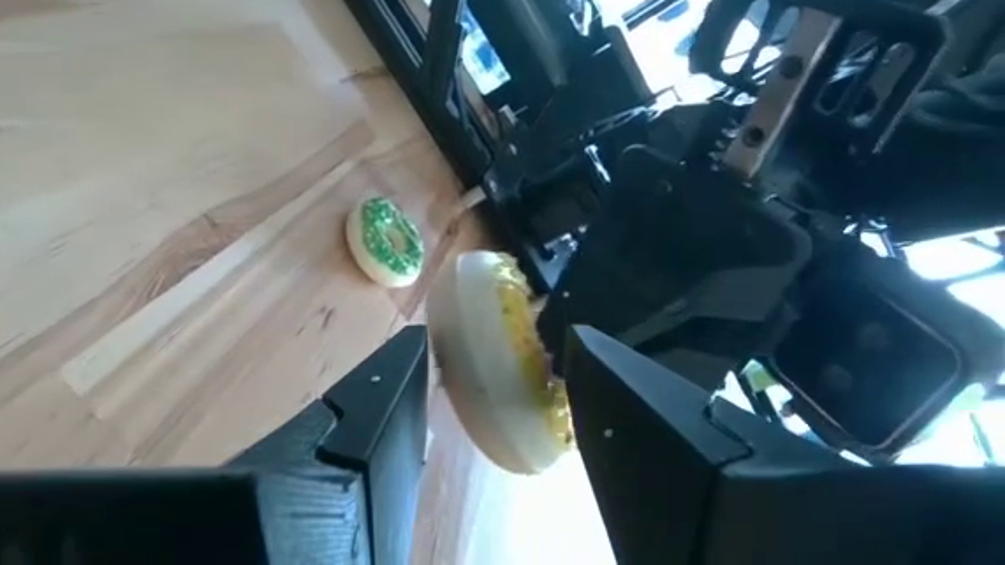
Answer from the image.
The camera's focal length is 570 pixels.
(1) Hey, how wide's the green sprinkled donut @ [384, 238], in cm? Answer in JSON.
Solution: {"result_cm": 4.9}
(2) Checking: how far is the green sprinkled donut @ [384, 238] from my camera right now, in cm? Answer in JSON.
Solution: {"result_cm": 29.2}
